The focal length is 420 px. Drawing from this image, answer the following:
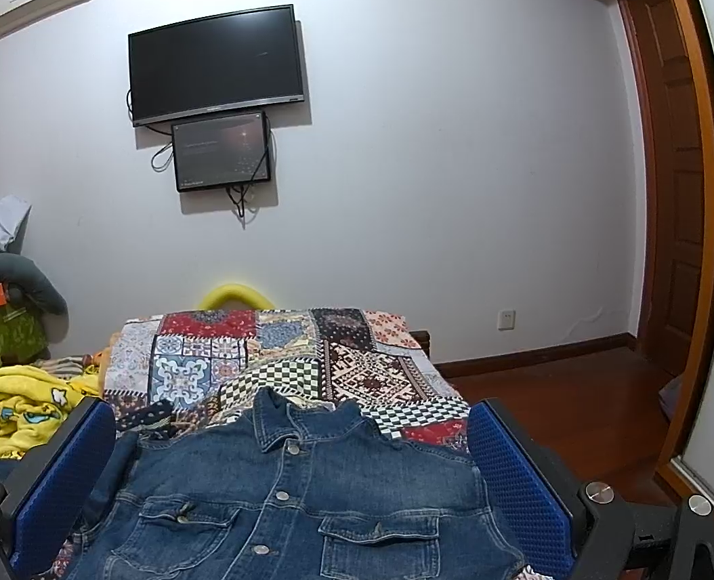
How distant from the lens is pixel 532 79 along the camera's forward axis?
1.65 meters

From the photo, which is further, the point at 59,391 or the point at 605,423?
the point at 605,423

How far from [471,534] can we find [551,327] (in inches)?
71.12

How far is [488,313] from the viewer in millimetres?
1892

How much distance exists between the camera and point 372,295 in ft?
5.90

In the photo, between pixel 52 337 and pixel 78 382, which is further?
pixel 52 337

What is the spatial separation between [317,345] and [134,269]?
117.7cm

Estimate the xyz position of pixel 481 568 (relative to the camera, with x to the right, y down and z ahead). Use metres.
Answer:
(0.129, 0.258, 0.317)

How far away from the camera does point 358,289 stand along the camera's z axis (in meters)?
1.78

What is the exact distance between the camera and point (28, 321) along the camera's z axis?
1451mm

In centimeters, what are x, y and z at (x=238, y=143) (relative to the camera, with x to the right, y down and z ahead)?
(-44.4, -57.1, 149.7)

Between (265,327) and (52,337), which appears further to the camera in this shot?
(52,337)

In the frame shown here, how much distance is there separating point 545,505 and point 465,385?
1872 millimetres

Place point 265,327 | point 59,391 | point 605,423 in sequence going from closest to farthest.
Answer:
1. point 59,391
2. point 265,327
3. point 605,423

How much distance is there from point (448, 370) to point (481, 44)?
1498mm

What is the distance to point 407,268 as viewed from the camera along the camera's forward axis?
1787 mm

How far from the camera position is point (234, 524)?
1.318ft

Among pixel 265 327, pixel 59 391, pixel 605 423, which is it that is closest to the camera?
pixel 59 391

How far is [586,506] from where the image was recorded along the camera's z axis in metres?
0.07

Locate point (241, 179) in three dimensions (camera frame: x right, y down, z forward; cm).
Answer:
(-44.1, -43.3, 153.5)

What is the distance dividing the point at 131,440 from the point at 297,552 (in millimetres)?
327

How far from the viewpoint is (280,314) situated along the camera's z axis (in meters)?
1.06

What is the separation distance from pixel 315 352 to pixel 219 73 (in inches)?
48.01
